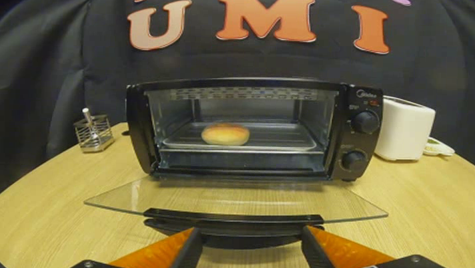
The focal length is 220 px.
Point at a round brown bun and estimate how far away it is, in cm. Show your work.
Position in the image: (227, 136)
Endpoints: (201, 134), (249, 134)
Size in the image = 249 - 201 = 48 px
Physical size ≈ 8.2 cm
Depth = focal length * physical size / size in the image = 220 * 8.2 / 48 = 37.6 cm
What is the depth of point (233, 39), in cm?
76.5
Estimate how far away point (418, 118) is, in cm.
39.5
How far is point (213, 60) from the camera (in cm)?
82.1
